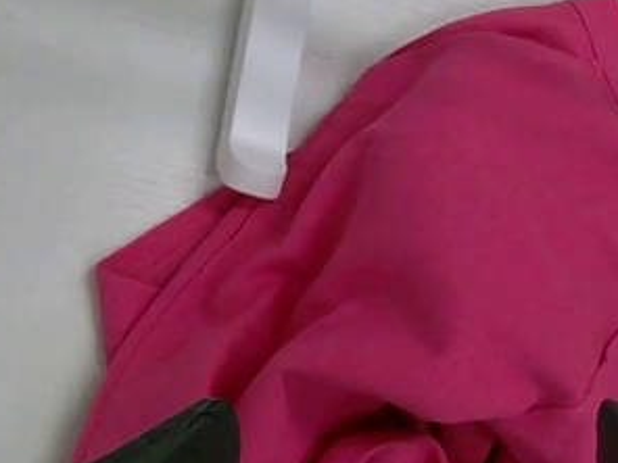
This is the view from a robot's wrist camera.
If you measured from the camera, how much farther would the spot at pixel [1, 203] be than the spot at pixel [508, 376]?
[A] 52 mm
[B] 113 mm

A

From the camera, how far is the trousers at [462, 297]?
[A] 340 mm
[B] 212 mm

A

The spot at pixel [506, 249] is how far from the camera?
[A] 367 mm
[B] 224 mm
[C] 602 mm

A

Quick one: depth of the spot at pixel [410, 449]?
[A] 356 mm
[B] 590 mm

A

